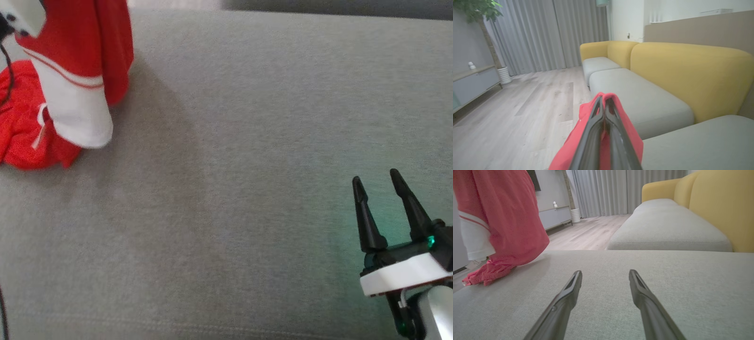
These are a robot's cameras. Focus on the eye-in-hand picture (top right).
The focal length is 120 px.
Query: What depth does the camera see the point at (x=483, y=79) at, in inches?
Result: 74.4 in
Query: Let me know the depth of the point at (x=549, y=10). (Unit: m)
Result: 2.877 m
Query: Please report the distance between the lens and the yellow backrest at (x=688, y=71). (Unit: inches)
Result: 30.6 in
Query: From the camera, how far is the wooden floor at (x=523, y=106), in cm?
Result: 161.8 cm
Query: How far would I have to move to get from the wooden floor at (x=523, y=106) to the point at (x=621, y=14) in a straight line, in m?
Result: 2.454 m
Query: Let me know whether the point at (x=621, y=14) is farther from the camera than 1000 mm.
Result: yes
